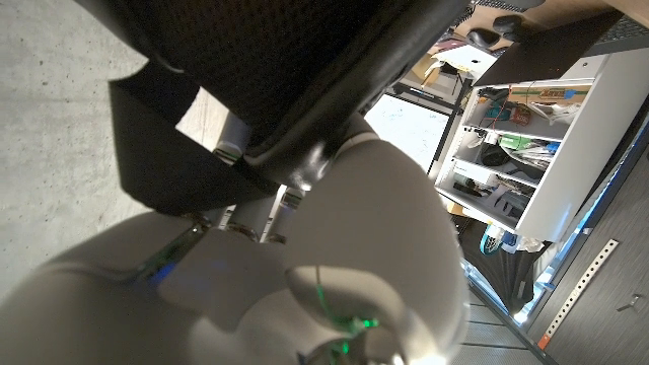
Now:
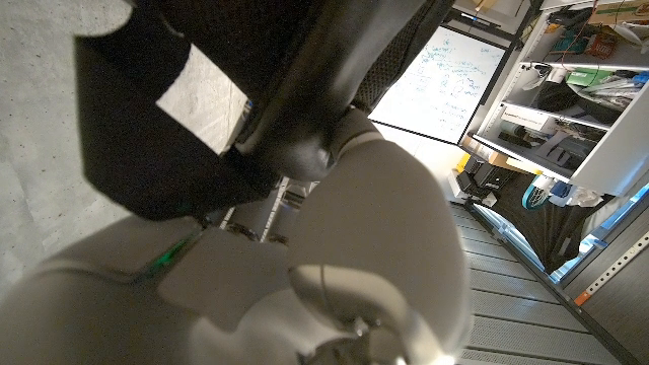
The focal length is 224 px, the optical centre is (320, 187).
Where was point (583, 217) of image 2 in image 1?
[531, 261]
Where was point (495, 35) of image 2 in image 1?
[439, 105]
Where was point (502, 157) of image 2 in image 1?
[458, 207]
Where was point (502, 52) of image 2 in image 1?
[447, 117]
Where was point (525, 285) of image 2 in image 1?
[494, 331]
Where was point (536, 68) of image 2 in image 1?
[475, 131]
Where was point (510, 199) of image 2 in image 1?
[470, 244]
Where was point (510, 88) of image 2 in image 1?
[457, 146]
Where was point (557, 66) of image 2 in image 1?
[490, 131]
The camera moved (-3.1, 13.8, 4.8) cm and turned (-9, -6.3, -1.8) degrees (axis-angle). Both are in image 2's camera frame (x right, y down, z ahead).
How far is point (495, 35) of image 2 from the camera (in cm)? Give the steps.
Match in image 1: (439, 105)
Lens distortion: small, but non-square pixels can throw off triangulation
Depth by eye ≈ 186.8 cm
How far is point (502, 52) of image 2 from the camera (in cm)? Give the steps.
Match in image 1: (447, 117)
Lens distortion: small, but non-square pixels can throw off triangulation
Depth by eye ≈ 191.6 cm
